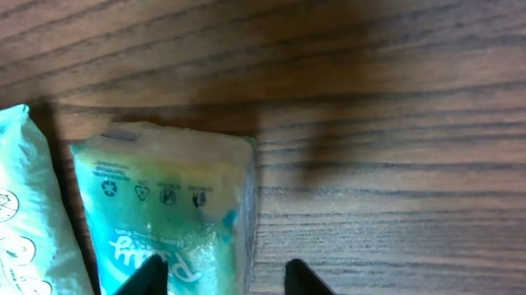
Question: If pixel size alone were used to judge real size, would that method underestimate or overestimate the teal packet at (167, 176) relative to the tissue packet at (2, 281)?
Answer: overestimate

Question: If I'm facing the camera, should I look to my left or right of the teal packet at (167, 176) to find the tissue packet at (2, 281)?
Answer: right

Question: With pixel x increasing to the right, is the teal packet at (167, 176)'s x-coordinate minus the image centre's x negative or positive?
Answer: negative

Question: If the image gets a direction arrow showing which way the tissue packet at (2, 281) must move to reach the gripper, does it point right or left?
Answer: right

